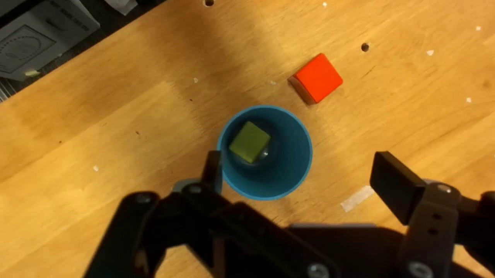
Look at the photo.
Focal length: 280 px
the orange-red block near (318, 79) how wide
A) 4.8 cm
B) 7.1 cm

A)

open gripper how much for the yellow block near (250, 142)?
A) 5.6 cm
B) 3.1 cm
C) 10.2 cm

B)

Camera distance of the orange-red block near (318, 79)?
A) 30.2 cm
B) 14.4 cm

A)

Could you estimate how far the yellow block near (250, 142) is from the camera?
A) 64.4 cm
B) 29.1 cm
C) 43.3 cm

B)

